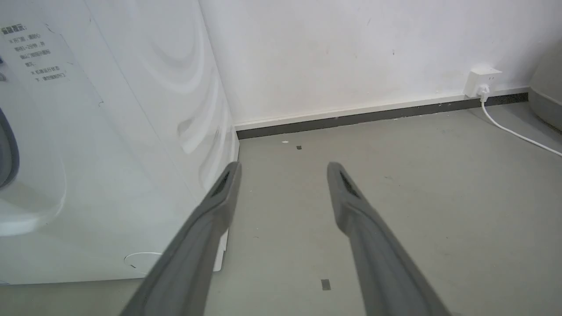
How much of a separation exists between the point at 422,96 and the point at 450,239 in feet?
1.738

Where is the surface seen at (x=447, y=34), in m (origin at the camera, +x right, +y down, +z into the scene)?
(0.526, -0.381, 0.652)

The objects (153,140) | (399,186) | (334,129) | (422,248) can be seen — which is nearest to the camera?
(153,140)

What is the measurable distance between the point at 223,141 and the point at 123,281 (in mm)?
410

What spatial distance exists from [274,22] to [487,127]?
0.797 meters

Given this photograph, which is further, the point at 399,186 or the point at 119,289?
the point at 399,186

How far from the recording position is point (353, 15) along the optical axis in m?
0.609

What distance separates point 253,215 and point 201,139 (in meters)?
0.257

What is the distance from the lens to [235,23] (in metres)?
0.607

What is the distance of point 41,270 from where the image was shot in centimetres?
41.9

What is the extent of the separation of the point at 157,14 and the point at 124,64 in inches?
5.76

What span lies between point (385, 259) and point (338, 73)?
2.402 ft

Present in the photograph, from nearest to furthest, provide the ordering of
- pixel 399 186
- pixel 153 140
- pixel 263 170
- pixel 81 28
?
pixel 81 28
pixel 153 140
pixel 399 186
pixel 263 170

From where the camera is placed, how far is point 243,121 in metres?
0.809

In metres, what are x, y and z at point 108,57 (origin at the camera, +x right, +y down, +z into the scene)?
(-0.172, -0.100, 0.213)

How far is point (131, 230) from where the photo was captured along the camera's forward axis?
1.096ft

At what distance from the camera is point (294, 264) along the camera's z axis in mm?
477

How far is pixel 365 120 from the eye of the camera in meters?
0.819

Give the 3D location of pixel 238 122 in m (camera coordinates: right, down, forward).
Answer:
(-0.152, -0.126, 0.811)

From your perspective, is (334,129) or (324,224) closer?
(324,224)

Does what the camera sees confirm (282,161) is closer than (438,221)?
No

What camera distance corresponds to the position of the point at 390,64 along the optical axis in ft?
2.304

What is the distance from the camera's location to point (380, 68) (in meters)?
0.707
